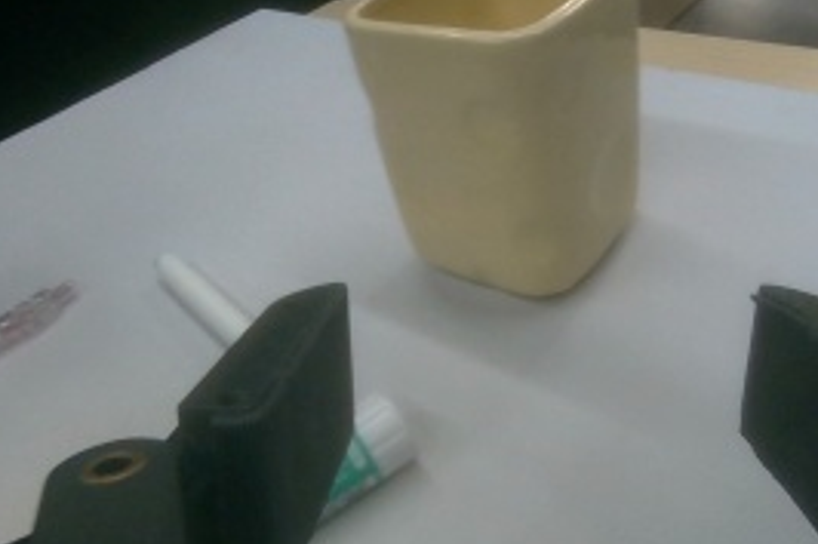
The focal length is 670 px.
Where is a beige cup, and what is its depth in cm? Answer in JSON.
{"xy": [496, 35], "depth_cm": 19.3}
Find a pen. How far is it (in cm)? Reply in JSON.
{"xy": [35, 315], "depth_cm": 30.9}
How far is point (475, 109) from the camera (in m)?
0.21
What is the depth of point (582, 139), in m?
0.23
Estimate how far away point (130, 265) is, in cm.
33.5
